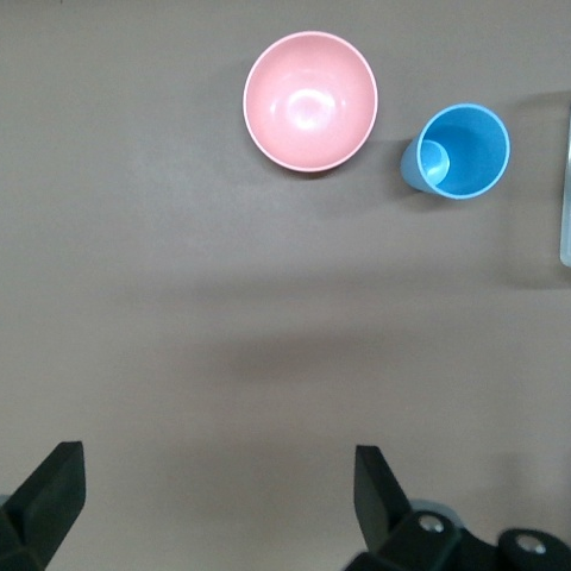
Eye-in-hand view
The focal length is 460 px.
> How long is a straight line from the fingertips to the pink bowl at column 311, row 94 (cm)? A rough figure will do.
43
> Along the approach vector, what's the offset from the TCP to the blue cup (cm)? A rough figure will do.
35
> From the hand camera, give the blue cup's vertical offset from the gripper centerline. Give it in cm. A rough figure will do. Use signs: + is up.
16
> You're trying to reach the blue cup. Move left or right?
right
